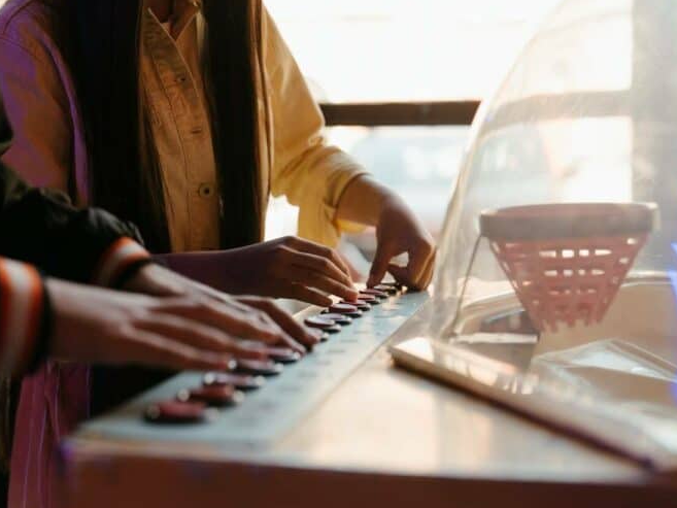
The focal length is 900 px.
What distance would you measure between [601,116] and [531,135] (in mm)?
59

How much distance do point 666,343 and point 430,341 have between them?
8.5 inches

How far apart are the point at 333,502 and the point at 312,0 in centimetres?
165

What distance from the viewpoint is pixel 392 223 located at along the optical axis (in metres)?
1.11

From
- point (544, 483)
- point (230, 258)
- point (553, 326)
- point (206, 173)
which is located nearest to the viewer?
point (544, 483)

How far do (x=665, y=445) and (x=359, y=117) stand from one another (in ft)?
4.76

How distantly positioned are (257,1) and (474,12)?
0.79 meters

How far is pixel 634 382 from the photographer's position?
67cm

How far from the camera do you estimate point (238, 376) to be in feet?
1.73

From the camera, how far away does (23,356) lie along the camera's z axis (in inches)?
17.0

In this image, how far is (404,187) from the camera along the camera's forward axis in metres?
2.40

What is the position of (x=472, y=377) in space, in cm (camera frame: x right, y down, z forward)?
(8, 8, 56)

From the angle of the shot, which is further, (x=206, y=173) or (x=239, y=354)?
(x=206, y=173)

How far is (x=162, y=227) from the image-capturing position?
3.33ft

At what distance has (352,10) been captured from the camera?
1.92 metres

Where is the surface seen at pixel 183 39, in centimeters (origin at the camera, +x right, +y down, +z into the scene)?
(-20, -27, 113)

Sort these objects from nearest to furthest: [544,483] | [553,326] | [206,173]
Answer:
[544,483] → [553,326] → [206,173]

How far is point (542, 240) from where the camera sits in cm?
67

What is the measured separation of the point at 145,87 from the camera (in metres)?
1.06

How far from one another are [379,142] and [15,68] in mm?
1475

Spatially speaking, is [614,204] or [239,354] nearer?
[239,354]

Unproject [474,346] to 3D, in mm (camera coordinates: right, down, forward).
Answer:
(101, 69, 664)

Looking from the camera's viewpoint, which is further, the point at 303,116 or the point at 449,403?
the point at 303,116
